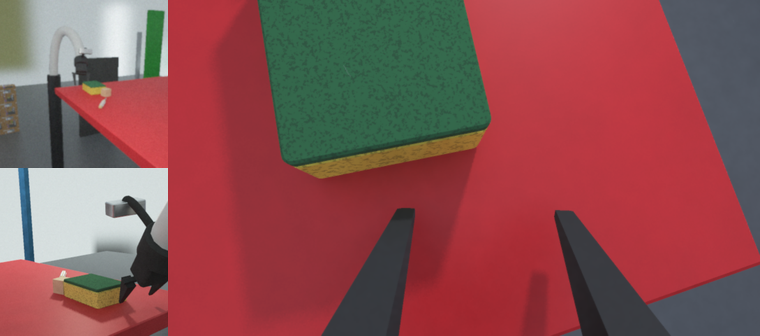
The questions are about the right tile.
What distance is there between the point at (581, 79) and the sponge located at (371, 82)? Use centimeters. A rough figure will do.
10 centimeters
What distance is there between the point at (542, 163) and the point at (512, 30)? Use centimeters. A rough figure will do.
7 centimeters
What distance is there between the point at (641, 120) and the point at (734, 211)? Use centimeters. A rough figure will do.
6 centimeters
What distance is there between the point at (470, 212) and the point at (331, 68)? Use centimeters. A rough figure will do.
8 centimeters
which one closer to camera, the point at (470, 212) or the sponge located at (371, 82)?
The sponge located at (371, 82)
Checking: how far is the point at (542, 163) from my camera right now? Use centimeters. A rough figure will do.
17 centimeters
